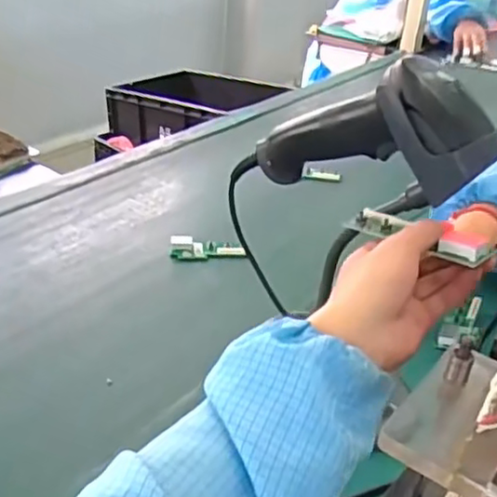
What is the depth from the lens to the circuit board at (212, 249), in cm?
80.3
